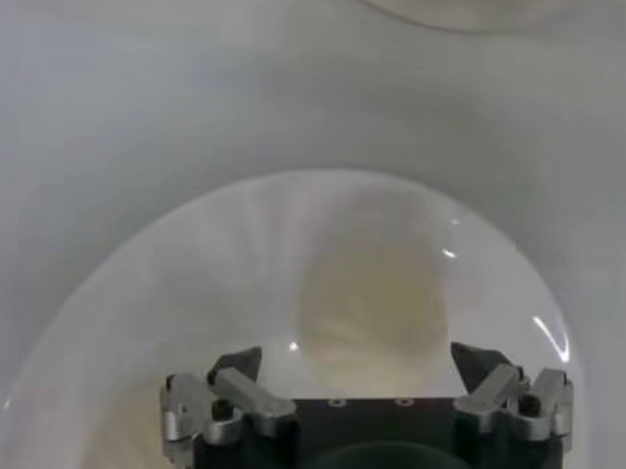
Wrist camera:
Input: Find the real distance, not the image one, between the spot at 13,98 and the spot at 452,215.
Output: 8.9 inches.
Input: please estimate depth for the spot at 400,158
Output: 10.6 inches.
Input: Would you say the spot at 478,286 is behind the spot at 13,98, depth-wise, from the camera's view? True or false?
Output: True.
